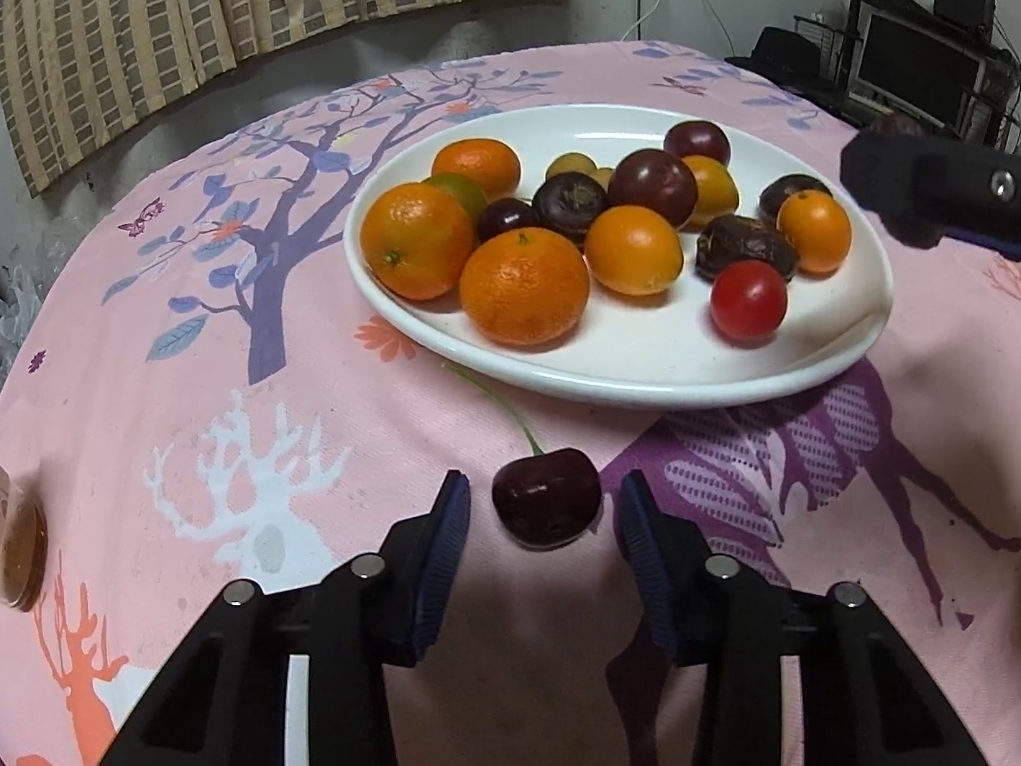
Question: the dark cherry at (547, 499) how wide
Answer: 0.027 m

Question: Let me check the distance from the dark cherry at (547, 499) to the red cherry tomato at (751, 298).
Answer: 0.097 m

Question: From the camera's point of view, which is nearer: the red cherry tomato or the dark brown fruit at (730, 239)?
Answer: the red cherry tomato

